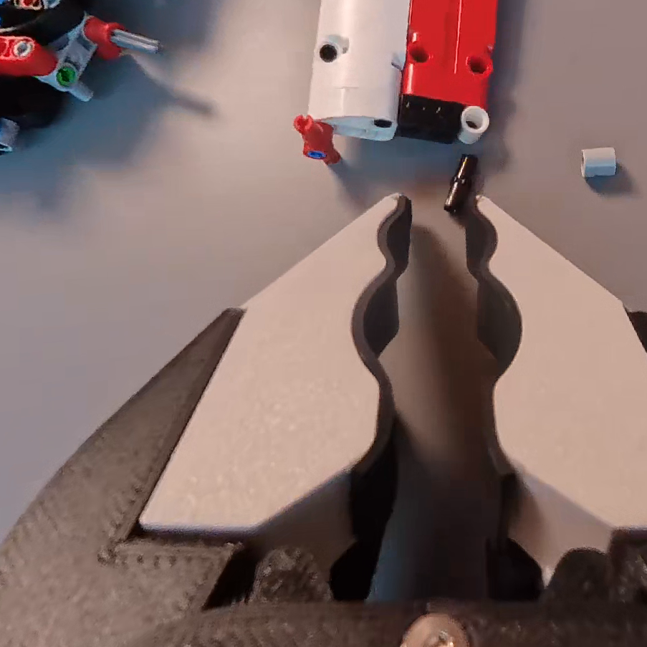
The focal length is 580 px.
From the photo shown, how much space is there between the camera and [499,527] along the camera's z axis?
0.439ft

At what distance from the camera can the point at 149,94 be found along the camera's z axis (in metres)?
0.19

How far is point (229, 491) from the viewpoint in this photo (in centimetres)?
7.4

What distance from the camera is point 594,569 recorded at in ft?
0.19

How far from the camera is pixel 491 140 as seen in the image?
15.0 cm

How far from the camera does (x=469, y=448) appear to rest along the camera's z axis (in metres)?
0.14

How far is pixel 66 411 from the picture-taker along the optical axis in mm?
178

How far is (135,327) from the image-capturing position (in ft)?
0.58
